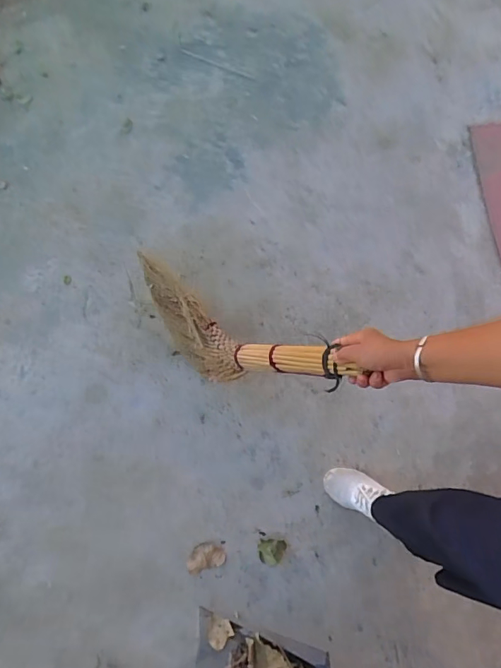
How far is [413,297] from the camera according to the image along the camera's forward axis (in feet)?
3.997

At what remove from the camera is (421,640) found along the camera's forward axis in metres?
1.006

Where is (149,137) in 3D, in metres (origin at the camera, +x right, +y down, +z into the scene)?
(-0.311, -0.604, 1.357)

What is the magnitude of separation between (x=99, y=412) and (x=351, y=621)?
2.589 ft

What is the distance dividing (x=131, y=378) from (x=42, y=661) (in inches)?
26.38

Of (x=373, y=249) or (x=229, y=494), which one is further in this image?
(x=373, y=249)

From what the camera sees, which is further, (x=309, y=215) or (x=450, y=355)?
(x=309, y=215)

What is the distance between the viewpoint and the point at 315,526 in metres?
1.051

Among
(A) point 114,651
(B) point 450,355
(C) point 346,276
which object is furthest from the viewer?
(C) point 346,276

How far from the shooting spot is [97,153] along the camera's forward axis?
133.2cm

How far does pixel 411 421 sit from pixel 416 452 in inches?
3.32

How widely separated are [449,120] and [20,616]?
1.767 meters

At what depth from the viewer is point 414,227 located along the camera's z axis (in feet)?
4.158

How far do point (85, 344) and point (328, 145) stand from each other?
0.915 metres

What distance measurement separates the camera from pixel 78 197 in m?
1.307

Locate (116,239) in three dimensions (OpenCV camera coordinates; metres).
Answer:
(-0.382, -0.271, 1.256)

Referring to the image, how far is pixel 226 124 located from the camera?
1.379 meters

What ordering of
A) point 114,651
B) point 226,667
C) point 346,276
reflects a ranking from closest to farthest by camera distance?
1. point 226,667
2. point 114,651
3. point 346,276

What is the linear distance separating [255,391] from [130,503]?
41.4cm

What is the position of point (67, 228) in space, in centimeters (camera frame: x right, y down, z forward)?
(-53.1, -30.6, 127.5)

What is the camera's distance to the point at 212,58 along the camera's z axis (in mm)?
1445

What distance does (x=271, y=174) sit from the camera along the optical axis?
130.8 centimetres

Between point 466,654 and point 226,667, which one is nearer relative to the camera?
point 226,667
